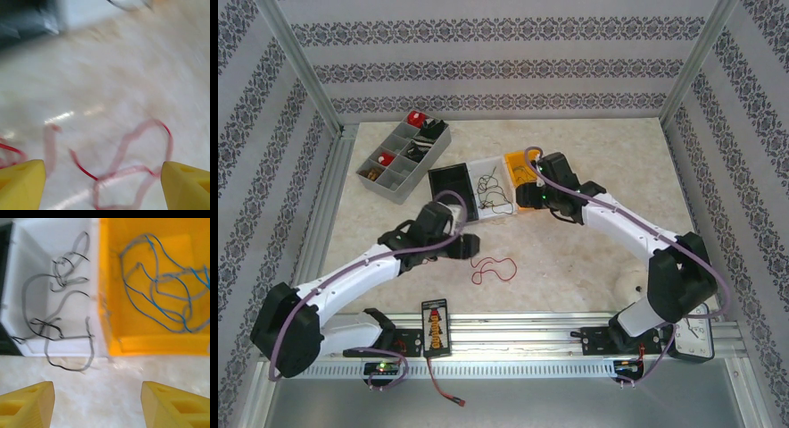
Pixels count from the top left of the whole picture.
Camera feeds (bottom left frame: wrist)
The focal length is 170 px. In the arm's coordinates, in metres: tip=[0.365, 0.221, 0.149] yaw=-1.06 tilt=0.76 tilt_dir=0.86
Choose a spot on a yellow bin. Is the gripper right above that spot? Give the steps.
Yellow bin: at (166, 342)
Going straight down, the gripper lands at: (130, 377)
Offset right in the image ≈ 0.045 m
Offset up in the image ≈ 0.037 m
Image right, in the arm's axes = (cos(yaw), sin(yaw)) = (cos(-1.06), sin(-1.06)) = (0.489, -0.872)
Image up, in the arm's axes = (-sin(yaw), cos(yaw)) = (0.872, 0.489)
Move = offset right × image right + offset up × image up = 0.045 × (0.489, -0.872) + 0.037 × (0.872, 0.489) = (0.054, -0.021) m
Target = tip + move = (0.365, 0.221) + (0.054, -0.021) = (0.419, 0.200) m
Distance to move = √(0.054² + (-0.021)²) = 0.058 m
Lined up (within 0.02 m)? 0.058 ≥ 0.02, so no
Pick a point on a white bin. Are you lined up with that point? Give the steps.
White bin: at (35, 253)
Going straight down, the gripper lands at: (130, 377)
Offset right in the image ≈ -0.124 m
Offset up in the image ≈ 0.180 m
Image right, in the arm's axes = (cos(yaw), sin(yaw)) = (cos(-1.06), sin(-1.06)) = (0.489, -0.872)
Image up, in the arm's axes = (-sin(yaw), cos(yaw)) = (0.872, 0.489)
Move = offset right × image right + offset up × image up = -0.124 × (0.489, -0.872) + 0.180 × (0.872, 0.489) = (0.096, 0.196) m
Target = tip + move = (0.365, 0.221) + (0.096, 0.196) = (0.461, 0.417) m
Distance to move = √(0.096² + 0.196²) = 0.218 m
Lined up (within 0.02 m)? 0.218 ≥ 0.02, so no
